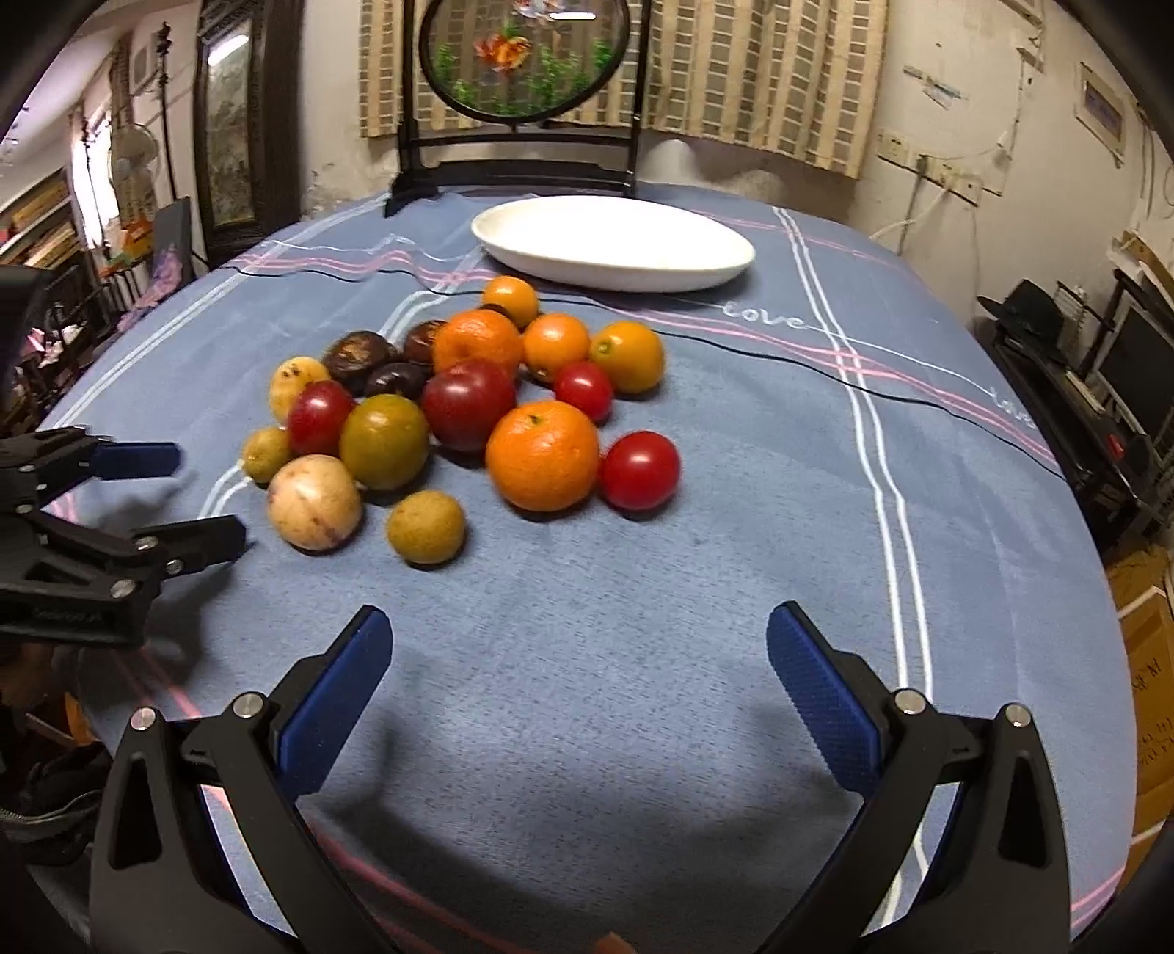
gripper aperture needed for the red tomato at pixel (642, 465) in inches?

About 1.2 in.

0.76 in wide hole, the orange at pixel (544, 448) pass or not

No.

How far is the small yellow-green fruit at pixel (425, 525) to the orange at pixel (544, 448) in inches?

About 1.9 in.

